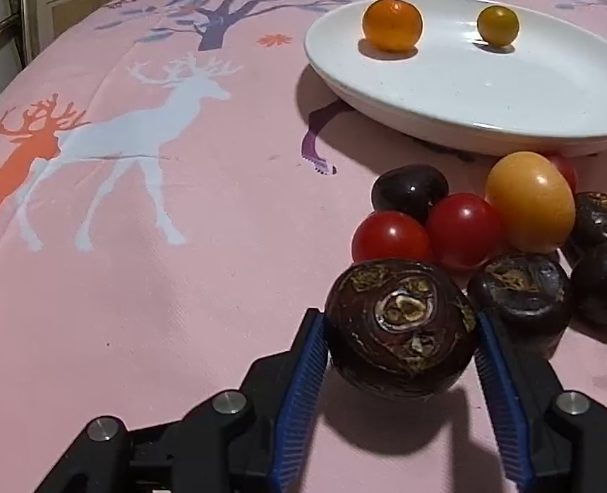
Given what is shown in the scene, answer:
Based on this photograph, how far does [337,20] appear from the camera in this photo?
310 mm

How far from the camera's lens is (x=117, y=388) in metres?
0.145

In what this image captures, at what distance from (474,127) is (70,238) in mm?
207

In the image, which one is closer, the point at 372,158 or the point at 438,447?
the point at 438,447

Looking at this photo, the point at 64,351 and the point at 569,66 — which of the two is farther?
the point at 569,66

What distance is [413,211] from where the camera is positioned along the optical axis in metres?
0.171

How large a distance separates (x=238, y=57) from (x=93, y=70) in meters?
0.153

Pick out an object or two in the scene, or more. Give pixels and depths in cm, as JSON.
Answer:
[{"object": "dark fruit", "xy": [401, 328], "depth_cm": 10.6}, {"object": "tabletop", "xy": [123, 285], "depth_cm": 17.9}, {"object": "plate", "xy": [547, 102], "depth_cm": 25.2}]

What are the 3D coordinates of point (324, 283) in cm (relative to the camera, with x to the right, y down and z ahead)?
(0.8, 1.5, 17.3)

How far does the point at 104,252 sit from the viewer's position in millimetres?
194

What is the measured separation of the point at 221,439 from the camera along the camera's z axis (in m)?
0.073

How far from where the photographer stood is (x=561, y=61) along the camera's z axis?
298mm

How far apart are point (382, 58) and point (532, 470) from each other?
1.011 feet

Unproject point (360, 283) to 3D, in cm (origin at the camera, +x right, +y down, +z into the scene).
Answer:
(1.5, 1.0, 11.6)

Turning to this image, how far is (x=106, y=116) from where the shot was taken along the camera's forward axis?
293 millimetres

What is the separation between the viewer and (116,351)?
0.513ft

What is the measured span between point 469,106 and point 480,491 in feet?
0.735

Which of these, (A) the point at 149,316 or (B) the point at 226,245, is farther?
(B) the point at 226,245
